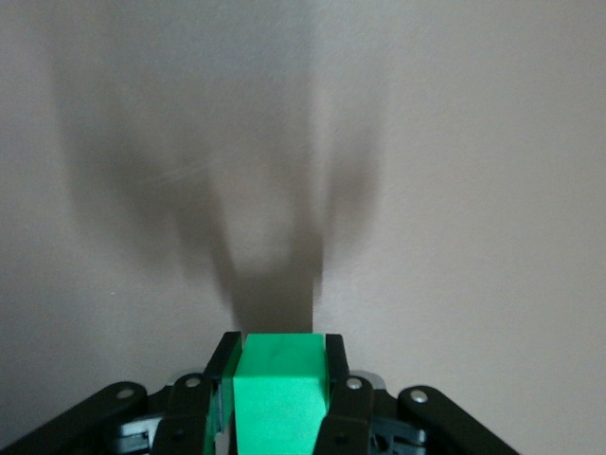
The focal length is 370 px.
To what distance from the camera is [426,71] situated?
0.16 m

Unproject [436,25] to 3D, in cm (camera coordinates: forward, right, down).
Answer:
(15.9, 5.7, -9.0)

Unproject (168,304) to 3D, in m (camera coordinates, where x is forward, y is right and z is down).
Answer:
(0.186, -0.070, 0.037)

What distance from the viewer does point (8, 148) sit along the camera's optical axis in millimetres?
161

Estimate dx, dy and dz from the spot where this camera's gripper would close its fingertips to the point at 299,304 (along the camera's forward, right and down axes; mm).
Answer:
(28, 7, -24)

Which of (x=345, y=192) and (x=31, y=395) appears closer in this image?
(x=345, y=192)

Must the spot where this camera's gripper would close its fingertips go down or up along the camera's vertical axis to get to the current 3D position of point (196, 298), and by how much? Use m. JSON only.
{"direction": "up", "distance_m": 0.029}

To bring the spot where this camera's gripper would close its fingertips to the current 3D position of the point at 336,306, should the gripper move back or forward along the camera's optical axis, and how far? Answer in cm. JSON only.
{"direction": "forward", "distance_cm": 2.8}

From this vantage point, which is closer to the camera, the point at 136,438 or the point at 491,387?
the point at 136,438

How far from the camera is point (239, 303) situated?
189 millimetres

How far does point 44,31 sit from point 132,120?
4.8cm

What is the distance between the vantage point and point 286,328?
0.20 meters

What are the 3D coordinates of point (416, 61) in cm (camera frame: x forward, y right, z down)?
(16.1, 4.9, -7.5)

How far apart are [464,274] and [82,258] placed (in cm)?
19.1

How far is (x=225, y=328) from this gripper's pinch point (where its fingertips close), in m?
0.04

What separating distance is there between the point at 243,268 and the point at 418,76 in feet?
0.40

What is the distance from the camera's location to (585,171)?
0.585ft

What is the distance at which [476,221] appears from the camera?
0.599 ft

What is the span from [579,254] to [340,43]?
0.16m

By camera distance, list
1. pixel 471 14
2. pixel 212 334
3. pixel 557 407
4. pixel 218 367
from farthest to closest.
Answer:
pixel 557 407 → pixel 212 334 → pixel 471 14 → pixel 218 367

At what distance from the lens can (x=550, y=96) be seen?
0.17 m

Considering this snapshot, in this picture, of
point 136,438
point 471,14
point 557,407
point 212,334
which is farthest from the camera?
point 557,407

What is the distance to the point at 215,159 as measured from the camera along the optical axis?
166mm

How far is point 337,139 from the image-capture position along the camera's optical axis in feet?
0.55

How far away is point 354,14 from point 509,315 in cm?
17.0

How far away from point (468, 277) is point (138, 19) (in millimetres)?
195

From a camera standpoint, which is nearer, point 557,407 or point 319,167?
point 319,167
